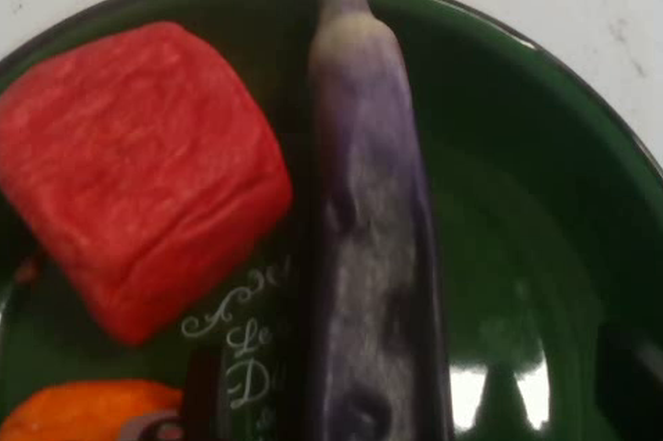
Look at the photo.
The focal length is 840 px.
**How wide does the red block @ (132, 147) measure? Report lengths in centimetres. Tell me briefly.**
Width-wise, the red block @ (132, 147) comes in at 5.7 centimetres.

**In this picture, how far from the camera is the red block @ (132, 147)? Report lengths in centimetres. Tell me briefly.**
The range from the camera to the red block @ (132, 147) is 18.6 centimetres.

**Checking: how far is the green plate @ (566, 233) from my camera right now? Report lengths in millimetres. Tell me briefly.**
The green plate @ (566, 233) is at a depth of 228 millimetres.

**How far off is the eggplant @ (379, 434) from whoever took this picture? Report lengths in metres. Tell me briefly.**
The eggplant @ (379, 434) is at a depth of 0.192 metres.

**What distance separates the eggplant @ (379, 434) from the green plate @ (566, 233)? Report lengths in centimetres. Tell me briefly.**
The real-world distance between the eggplant @ (379, 434) and the green plate @ (566, 233) is approximately 8.0 centimetres.

